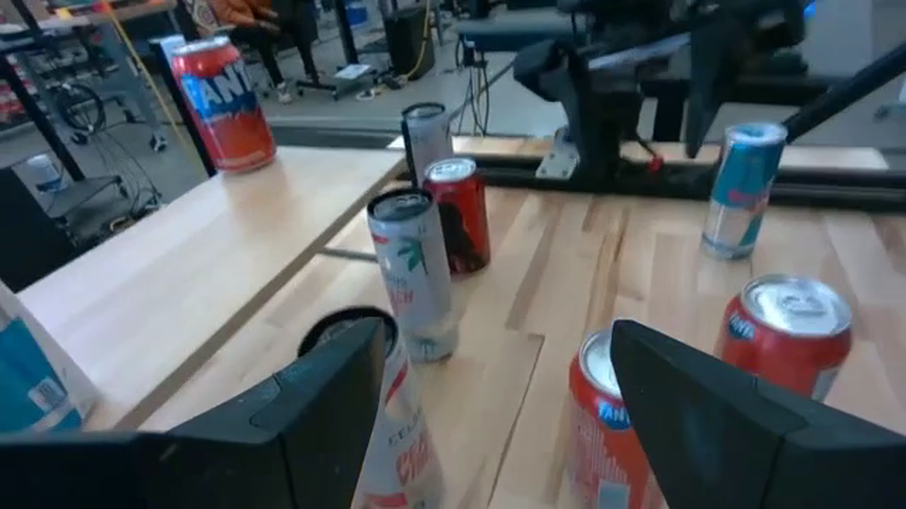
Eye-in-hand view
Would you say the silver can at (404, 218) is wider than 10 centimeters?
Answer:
No
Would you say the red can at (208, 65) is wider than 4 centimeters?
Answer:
Yes
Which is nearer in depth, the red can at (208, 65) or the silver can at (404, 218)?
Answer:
The silver can
